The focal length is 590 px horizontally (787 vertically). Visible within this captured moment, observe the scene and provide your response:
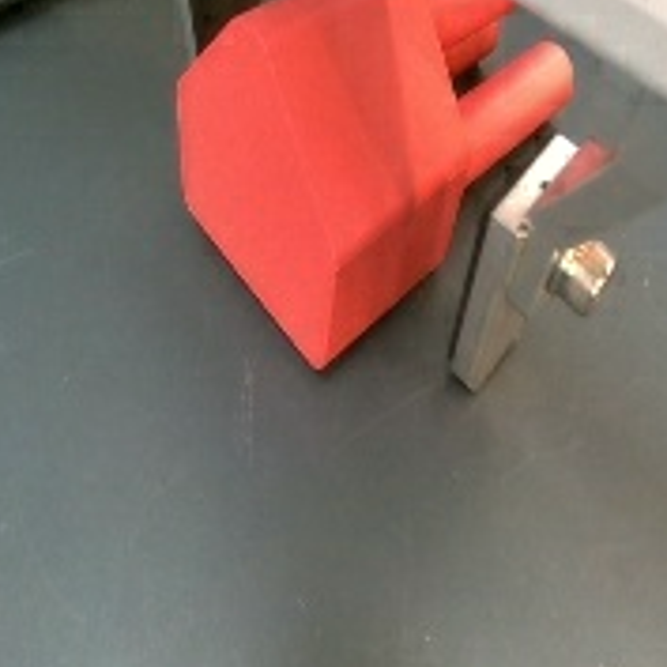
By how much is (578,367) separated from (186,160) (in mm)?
98

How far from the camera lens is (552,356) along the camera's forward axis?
138 millimetres

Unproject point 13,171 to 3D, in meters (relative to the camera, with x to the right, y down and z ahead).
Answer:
(-0.088, -0.033, 0.157)

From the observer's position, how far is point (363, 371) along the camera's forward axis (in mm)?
133

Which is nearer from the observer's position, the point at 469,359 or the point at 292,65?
the point at 292,65

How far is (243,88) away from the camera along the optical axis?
108 millimetres

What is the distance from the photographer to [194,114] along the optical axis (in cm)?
12.7

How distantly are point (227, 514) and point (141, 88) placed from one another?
0.355 ft

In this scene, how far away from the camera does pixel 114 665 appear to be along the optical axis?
10.3 cm

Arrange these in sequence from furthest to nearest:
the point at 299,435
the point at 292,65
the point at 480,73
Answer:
the point at 480,73
the point at 299,435
the point at 292,65

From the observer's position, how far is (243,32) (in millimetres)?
102

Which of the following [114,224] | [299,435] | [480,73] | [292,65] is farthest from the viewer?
[480,73]

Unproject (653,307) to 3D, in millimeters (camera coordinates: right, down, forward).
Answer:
(78, -5, 146)

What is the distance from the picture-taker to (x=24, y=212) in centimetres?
15.0

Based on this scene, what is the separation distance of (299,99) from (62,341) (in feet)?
0.235

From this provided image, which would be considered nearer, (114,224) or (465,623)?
(465,623)

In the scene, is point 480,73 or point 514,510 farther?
point 480,73

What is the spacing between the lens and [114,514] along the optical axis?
115 mm

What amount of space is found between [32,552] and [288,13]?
0.295ft

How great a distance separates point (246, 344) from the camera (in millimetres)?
135

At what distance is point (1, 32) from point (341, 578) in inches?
6.71

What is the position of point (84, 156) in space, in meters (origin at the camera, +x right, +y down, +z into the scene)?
(-0.070, -0.037, 0.161)

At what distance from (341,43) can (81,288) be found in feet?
0.254
